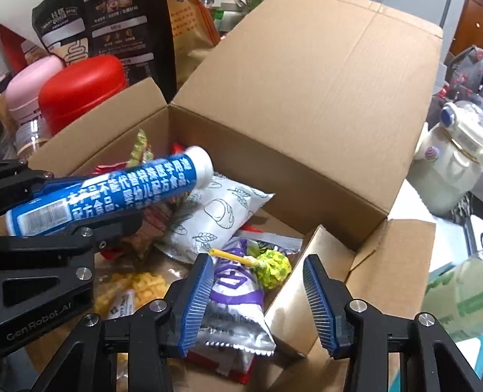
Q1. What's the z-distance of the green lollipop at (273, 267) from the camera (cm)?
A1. ~15.7 cm

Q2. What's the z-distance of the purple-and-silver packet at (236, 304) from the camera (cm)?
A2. ~13.1 cm

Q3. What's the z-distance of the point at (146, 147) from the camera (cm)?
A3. ~17.1 cm

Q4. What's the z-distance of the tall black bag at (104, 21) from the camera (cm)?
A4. ~19.2 cm

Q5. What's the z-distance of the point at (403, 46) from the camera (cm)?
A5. ~16.7 cm

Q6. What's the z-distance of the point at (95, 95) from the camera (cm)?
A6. ~17.2 cm

